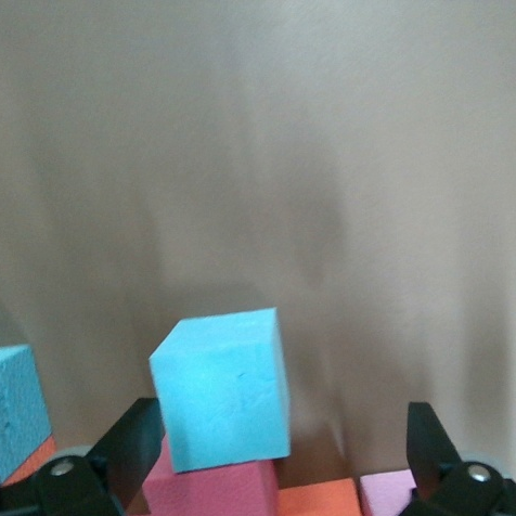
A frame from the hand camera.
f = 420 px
If a detector's box for the purple block @ 386,492 landed squarely on the light blue block @ 217,368, is the box displaced to the right or left of where it belongs?
Answer:
left
If the red block @ 234,492 and the purple block @ 386,492 exchange spots in this image, where does the red block @ 234,492 sit relative to the purple block @ 386,492, right or left?
Answer:
right
